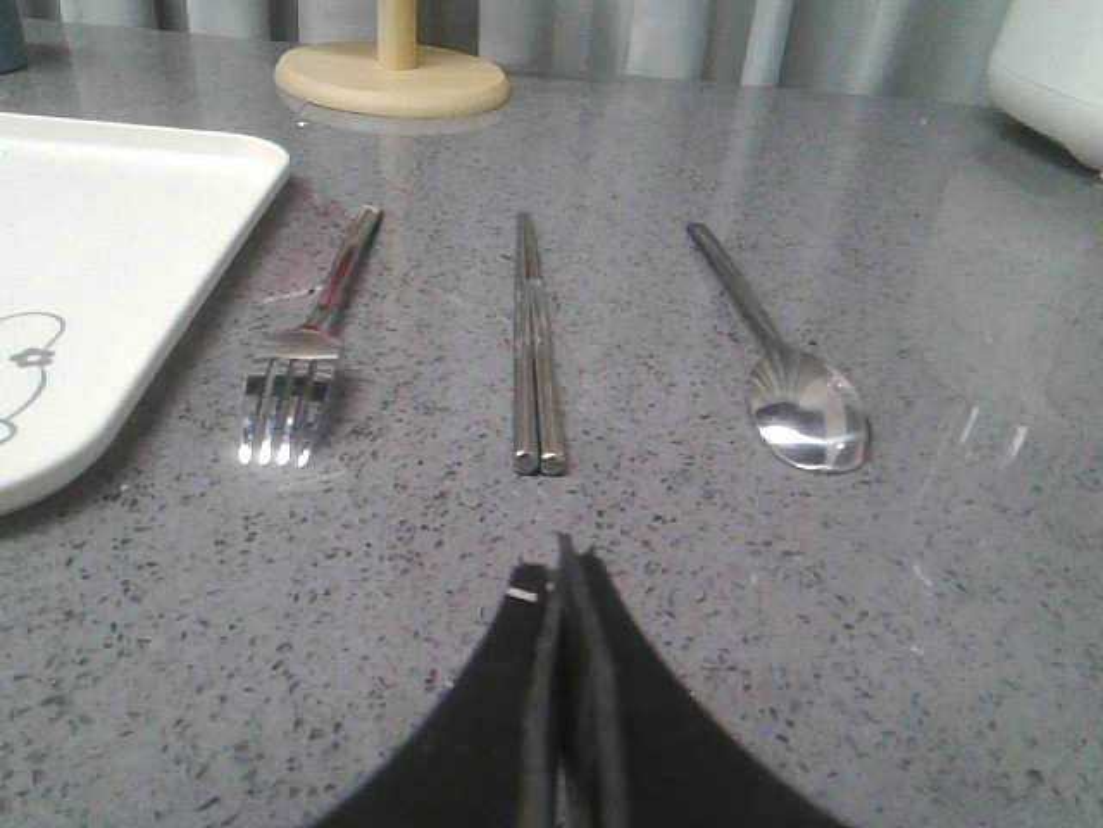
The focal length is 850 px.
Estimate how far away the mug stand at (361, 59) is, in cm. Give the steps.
Actual size ≈ 13.7 cm
Edges: (280, 59), (485, 59)
Size in the image = 485 - 280 = 205 px
Distance = focal length · actual size / size in the image = 850 · 13.7 / 205 = 56.8 cm
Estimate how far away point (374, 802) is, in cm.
6.4
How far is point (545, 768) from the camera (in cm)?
6.9
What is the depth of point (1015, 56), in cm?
55.1
